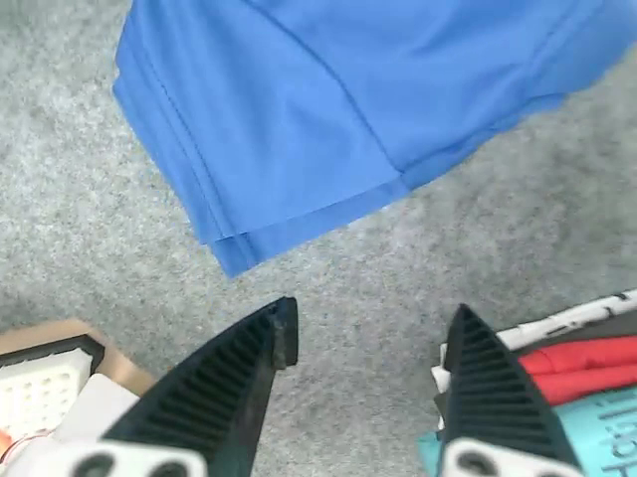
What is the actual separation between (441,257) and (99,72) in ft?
0.615

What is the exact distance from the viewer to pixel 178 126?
0.686 ft

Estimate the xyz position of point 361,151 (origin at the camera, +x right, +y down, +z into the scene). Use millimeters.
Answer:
(16, -42, 217)

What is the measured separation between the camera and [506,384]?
0.301 feet

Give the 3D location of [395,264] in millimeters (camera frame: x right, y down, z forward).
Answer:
(36, 14, 242)

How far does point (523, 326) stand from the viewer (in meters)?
0.259

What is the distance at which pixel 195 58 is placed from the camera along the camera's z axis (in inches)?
7.80

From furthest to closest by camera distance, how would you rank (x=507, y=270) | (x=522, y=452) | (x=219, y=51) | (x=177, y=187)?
1. (x=507, y=270)
2. (x=177, y=187)
3. (x=219, y=51)
4. (x=522, y=452)

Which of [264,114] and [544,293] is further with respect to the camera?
[544,293]

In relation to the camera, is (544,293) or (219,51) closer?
(219,51)

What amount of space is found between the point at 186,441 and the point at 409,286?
0.598 feet

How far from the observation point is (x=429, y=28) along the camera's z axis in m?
0.197

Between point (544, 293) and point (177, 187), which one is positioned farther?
point (544, 293)

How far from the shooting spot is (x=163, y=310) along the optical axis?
0.245 meters

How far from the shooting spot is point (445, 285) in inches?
9.77

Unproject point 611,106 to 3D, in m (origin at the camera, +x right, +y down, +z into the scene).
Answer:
(0.134, -0.063, 0.213)

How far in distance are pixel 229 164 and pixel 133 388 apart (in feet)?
0.482

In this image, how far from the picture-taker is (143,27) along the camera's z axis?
19.2cm

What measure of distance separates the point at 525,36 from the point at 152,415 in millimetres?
206

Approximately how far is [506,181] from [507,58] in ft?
0.190

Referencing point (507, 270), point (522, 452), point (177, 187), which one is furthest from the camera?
point (507, 270)

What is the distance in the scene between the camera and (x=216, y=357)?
0.337 ft

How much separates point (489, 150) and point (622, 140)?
0.065 meters
